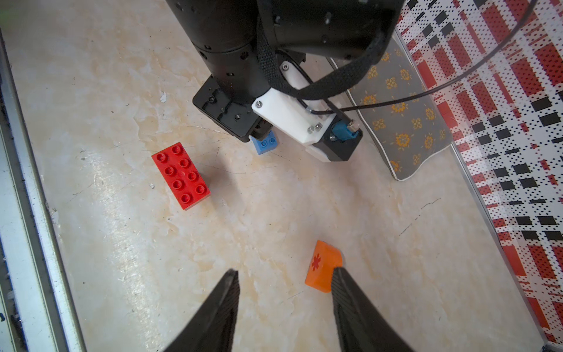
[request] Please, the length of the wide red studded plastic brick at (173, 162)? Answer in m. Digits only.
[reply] 0.065
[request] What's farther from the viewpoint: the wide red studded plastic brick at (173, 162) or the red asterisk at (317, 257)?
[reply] red asterisk
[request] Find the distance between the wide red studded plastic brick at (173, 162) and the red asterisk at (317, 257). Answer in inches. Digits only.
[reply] 9.3
